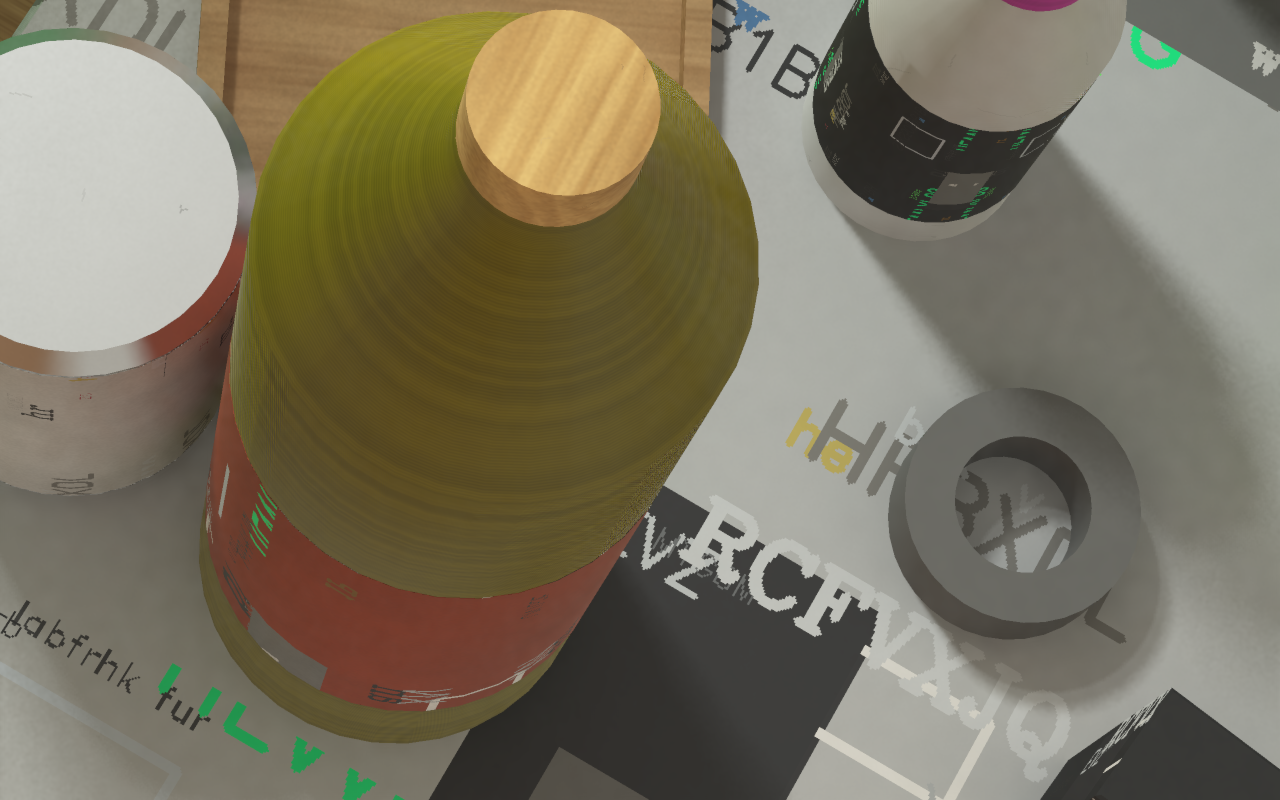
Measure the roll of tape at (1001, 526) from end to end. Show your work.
Physical span ≈ 5.8 cm
Edges: (925, 603), (1103, 424)
Span in pixels = √((1103 - 925)² + (603 - 424)²) = 252 px
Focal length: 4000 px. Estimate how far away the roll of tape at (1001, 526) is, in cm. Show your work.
Distance from the camera = focal length · physical span / span in pixels = 4000 · 5.8 / 252 = 92.1 cm
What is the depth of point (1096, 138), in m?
0.959
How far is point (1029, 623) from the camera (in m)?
0.907
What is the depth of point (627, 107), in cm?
61.2
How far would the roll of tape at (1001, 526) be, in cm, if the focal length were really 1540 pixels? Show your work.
Distance from the camera = focal length · physical span / span in pixels = 1540 · 5.8 / 252 = 35.4 cm
